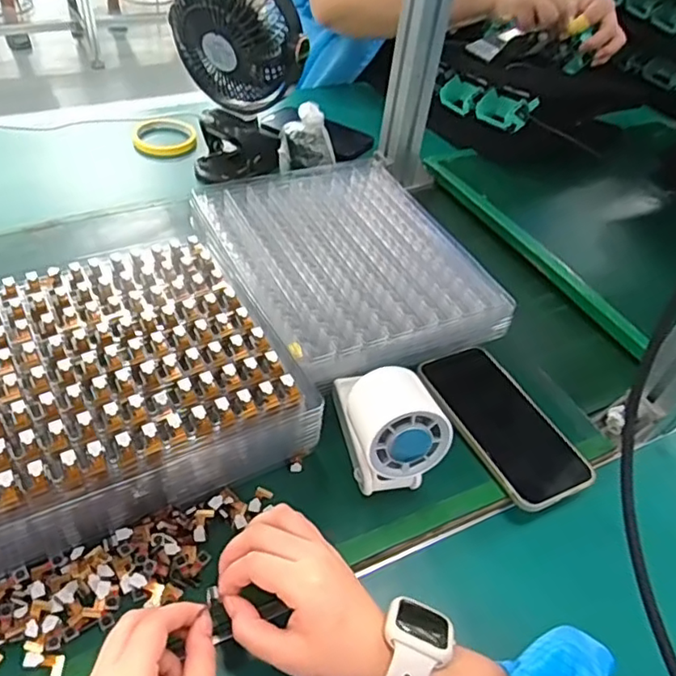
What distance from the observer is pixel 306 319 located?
0.540m

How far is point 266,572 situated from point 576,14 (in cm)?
94.2

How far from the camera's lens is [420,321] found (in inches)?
21.99

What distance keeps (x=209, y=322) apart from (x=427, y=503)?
22.3 centimetres

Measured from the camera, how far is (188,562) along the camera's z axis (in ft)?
1.269

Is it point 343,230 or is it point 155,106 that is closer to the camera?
point 343,230

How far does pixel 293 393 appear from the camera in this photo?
0.430 meters

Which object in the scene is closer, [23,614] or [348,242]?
[23,614]

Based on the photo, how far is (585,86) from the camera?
97.4cm

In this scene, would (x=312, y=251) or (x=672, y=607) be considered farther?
(x=312, y=251)

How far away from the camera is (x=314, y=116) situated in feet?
2.673

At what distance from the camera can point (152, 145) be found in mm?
851

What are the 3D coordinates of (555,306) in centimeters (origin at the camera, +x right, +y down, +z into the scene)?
(24.5, -3.4, 68.9)

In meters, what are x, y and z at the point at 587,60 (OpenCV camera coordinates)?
(0.376, -0.418, 0.953)

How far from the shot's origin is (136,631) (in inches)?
12.12

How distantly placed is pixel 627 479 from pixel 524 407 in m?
0.217

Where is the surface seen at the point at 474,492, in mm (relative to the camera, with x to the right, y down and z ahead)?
(107, 123, 463)

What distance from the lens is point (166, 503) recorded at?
16.14 inches

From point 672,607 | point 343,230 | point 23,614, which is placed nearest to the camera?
point 23,614

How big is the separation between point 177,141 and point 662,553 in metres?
0.778

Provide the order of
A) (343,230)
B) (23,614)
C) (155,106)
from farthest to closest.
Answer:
(155,106) > (343,230) > (23,614)

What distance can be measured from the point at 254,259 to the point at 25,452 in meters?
0.294

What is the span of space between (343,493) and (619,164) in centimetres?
70.9
